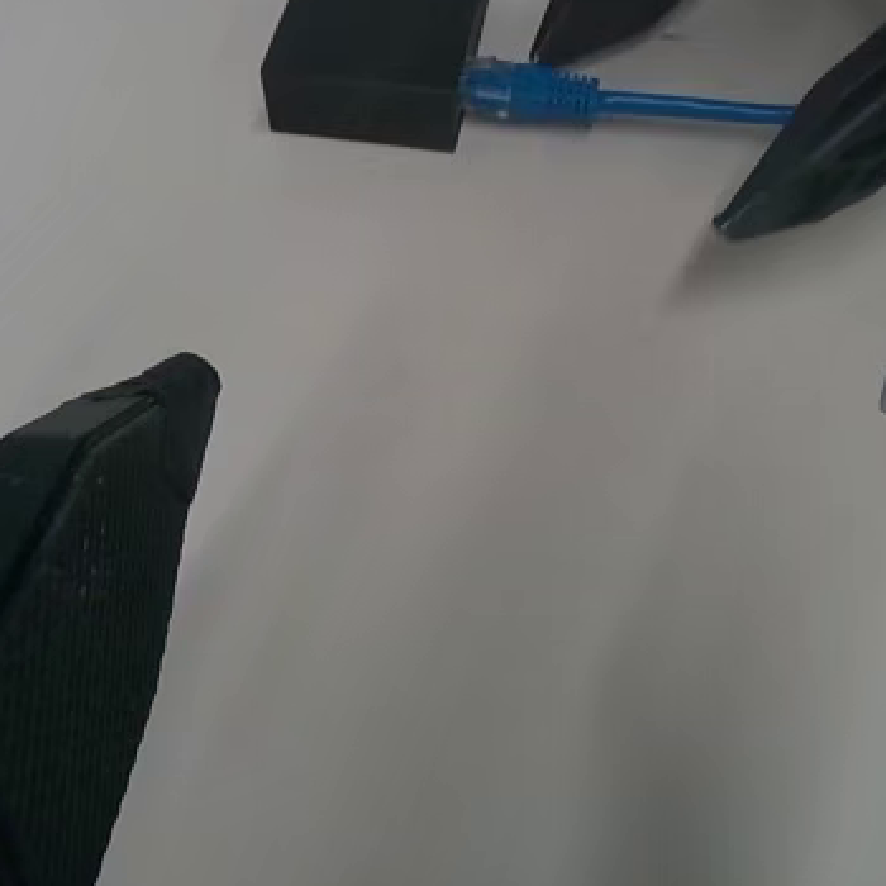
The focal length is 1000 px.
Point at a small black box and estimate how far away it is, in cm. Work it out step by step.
Position in the image: (378, 34)
Edges: (280, 24), (473, 48)
Size in pixels = √((473 - 280)² + (48 - 24)²) = 194 px
Physical size ≈ 4.4 cm
Distance = focal length · physical size / size in pixels = 1000 · 4.4 / 194 = 22.7 cm
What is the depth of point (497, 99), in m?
0.224
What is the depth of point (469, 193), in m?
0.223
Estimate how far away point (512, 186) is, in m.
0.224
